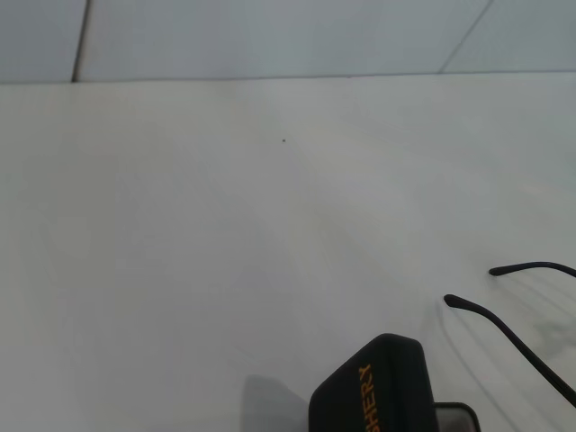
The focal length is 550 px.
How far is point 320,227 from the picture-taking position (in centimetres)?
36.6

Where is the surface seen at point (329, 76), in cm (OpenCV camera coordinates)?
(4.4, -13.2, 51.0)

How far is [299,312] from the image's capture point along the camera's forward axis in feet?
1.025

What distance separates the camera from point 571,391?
1.139 feet

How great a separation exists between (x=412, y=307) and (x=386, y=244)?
0.050m

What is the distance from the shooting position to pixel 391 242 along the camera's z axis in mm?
383

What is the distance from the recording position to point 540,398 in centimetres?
34.0

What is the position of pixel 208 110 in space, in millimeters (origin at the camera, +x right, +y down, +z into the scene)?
(-54, -79, 401)

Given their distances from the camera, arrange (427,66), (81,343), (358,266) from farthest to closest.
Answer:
1. (427,66)
2. (358,266)
3. (81,343)

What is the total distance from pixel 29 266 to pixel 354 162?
250 millimetres

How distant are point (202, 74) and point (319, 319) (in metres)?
0.217

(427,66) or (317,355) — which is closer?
(317,355)

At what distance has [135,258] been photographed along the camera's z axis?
0.294 metres

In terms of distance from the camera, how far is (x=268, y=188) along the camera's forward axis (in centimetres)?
37.1

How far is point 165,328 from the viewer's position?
0.274 meters

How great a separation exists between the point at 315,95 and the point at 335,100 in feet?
0.064

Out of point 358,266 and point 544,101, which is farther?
point 544,101

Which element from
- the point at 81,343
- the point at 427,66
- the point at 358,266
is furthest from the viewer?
the point at 427,66

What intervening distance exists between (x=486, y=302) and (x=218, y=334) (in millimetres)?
199

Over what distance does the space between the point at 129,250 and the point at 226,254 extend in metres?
0.055

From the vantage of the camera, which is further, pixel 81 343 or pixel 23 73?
pixel 23 73

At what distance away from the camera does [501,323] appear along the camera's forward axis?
0.368m

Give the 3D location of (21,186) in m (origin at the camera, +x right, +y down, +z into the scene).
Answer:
(-0.141, -0.017, 0.300)
